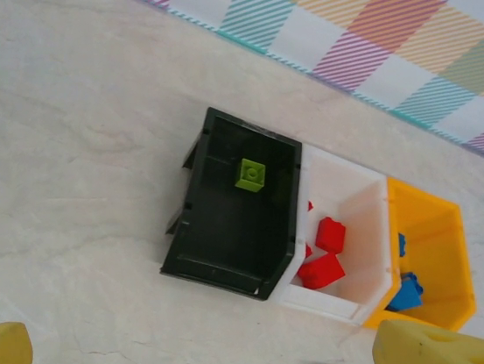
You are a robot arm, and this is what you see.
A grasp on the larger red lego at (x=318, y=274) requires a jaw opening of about 31 mm.
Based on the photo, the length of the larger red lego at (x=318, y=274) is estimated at 49 mm.
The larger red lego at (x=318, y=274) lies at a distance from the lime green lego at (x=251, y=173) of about 145 mm.
